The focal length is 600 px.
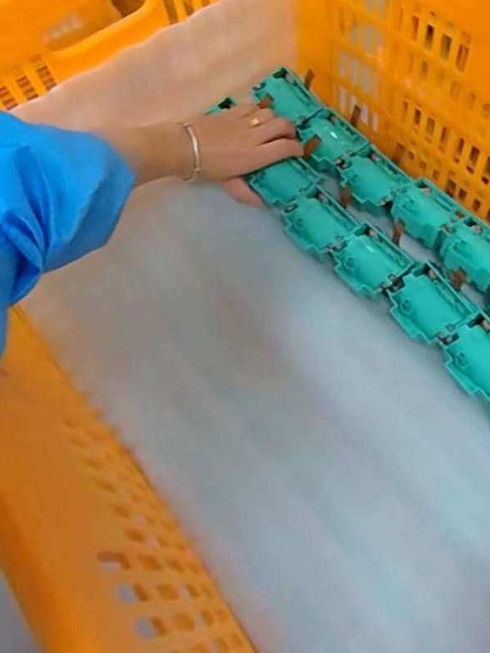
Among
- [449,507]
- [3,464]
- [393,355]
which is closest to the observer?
[3,464]

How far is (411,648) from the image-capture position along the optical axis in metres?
0.502

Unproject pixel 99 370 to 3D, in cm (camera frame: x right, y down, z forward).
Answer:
(-13.2, 3.4, 59.0)

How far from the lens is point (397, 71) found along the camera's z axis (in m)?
0.573

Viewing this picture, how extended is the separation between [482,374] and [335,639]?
0.822 feet

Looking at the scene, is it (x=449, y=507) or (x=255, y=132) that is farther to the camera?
(x=255, y=132)

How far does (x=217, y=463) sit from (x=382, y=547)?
16.1 cm

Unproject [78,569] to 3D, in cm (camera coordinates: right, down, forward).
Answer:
(-7.8, 11.3, 32.7)

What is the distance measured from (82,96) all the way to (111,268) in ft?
0.548

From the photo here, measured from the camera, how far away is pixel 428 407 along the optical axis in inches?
22.09

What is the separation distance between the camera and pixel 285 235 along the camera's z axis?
660 millimetres

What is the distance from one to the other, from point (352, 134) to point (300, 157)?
7.2 centimetres

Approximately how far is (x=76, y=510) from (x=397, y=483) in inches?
11.66

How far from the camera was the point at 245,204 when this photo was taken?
66.4 centimetres

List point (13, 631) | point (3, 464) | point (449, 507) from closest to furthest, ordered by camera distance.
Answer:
point (3, 464) < point (449, 507) < point (13, 631)

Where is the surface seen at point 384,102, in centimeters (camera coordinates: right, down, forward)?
(15.7, -25.3, 62.4)

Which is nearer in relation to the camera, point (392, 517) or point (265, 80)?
point (392, 517)

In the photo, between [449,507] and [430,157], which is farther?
[430,157]

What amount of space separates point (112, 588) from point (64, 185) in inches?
9.25

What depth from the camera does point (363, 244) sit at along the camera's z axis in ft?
2.051

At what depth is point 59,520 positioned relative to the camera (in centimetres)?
34.3

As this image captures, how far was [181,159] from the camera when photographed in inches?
22.48

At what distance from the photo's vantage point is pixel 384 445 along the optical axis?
1.842 feet
